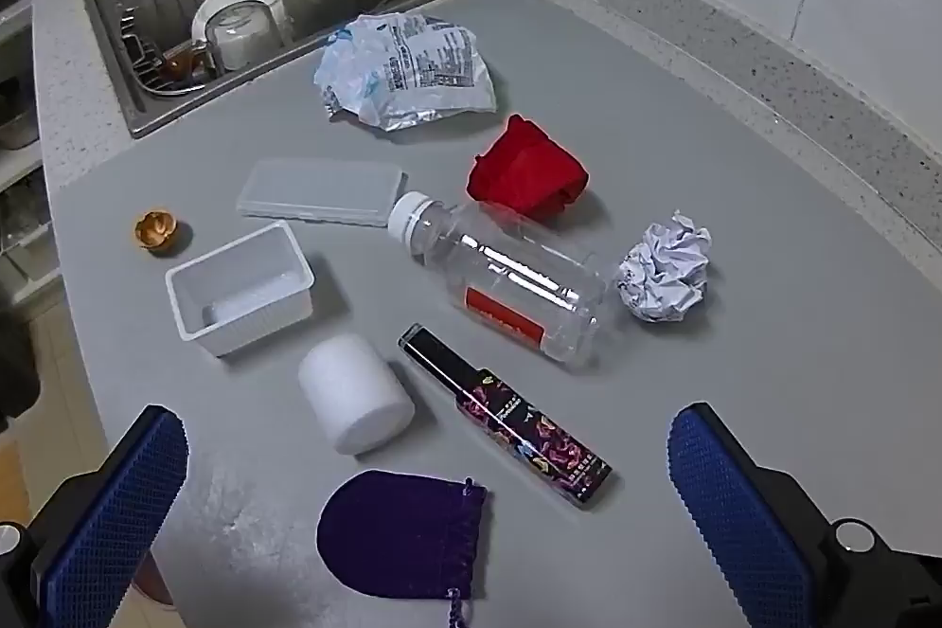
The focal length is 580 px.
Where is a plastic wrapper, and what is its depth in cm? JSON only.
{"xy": [388, 69], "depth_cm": 39.4}
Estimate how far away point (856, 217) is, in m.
0.347
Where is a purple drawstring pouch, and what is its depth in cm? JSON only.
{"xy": [394, 535], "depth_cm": 25.0}
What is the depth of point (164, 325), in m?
0.338
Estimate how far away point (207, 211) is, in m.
0.394
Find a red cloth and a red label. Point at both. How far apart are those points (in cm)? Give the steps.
Red cloth: at (525, 171), depth: about 32.6 cm
Red label: at (488, 309), depth: about 29.3 cm
Gap across the image: about 7.9 cm
Depth gap = 32.6 - 29.3 = 3.3 cm
Distance = sqrt(gap across the image^2 + depth gap^2) = sqrt(7.9^2 + 3.3^2) = 8.6 cm
